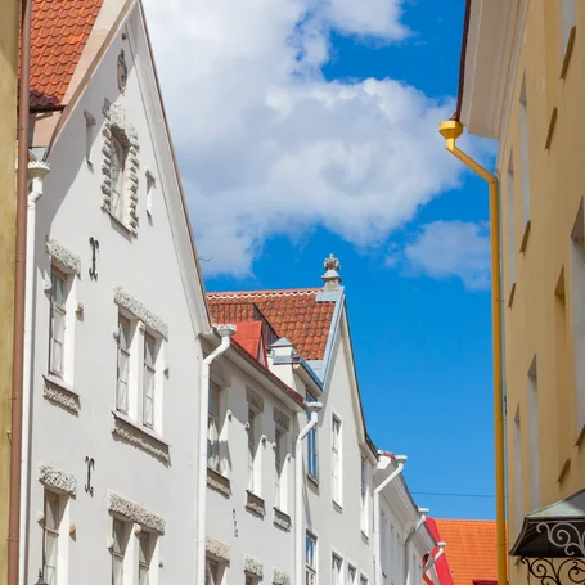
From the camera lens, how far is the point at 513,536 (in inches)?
718

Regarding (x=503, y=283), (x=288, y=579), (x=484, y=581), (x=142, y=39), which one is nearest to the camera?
(x=503, y=283)

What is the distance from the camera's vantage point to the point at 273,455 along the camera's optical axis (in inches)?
1130

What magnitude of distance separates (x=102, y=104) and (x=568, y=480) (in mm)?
10908

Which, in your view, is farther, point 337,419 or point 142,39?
point 337,419

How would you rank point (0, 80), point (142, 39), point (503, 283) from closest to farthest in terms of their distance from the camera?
point (0, 80) → point (503, 283) → point (142, 39)

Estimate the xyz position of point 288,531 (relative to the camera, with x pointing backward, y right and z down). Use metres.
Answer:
(-29.22, -0.08, 4.74)

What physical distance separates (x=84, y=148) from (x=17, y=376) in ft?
17.6

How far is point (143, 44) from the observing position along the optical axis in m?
23.0

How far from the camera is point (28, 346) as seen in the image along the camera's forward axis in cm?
1770

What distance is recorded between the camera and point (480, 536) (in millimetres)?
73492

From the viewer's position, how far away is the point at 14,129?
1639 centimetres

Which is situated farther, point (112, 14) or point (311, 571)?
point (311, 571)

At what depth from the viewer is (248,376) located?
27.1 metres

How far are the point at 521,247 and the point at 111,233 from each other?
6.86 m

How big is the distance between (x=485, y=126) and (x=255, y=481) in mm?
9878

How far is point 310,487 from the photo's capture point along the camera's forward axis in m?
31.3

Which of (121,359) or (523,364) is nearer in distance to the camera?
(523,364)

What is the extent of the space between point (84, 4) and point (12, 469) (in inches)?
355

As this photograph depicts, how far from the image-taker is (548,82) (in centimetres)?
1401

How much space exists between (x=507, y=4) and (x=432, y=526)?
166ft

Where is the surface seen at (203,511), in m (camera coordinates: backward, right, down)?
(-23.55, -1.42, 3.49)

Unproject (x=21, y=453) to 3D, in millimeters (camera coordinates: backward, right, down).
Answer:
(-15866, -2918, 1728)
